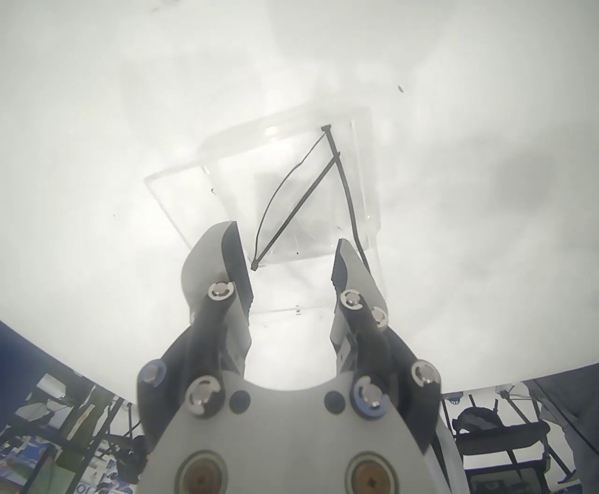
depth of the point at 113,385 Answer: ~15 in.
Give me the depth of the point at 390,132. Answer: ~4 in.
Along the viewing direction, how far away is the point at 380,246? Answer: ~6 in.
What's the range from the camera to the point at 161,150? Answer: ~5 in.
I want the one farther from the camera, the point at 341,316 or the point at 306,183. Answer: The point at 306,183.
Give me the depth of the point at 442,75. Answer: ~4 in.
